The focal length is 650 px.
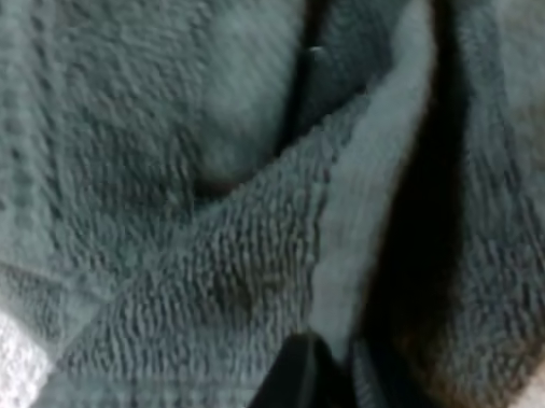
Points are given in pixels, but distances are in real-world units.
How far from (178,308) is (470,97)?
0.223ft

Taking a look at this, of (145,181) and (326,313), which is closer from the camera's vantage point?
(326,313)

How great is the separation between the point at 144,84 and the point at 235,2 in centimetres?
2.4

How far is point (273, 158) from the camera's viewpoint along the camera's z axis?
0.432 feet

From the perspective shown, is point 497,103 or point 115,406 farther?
point 115,406

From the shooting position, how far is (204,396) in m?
0.13

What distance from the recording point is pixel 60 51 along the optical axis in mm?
127

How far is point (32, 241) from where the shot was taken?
15.1 cm

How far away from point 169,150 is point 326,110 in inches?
1.29

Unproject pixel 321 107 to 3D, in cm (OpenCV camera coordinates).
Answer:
(1.0, -1.9, 12.9)

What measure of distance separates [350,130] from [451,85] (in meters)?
0.02

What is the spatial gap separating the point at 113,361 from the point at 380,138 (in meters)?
0.07

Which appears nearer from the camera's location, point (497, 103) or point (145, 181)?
point (497, 103)

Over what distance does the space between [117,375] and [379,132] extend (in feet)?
0.23

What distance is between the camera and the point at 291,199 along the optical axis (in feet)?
0.40

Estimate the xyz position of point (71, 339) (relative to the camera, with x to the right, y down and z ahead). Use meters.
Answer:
(-0.051, 0.035, 0.169)

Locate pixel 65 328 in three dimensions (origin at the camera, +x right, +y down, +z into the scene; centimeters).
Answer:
(-5.2, 3.2, 16.9)

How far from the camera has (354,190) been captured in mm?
117

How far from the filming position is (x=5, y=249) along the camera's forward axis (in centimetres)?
15.5

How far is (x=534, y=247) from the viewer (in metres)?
0.11

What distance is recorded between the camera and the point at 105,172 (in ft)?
0.46
